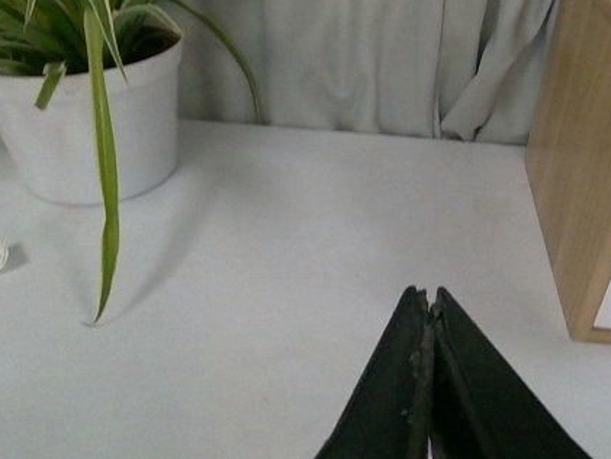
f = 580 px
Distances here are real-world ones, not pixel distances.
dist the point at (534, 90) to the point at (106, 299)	44.8 cm
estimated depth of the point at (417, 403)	7.1 cm
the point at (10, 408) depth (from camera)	37.5 cm
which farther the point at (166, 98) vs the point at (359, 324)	the point at (166, 98)
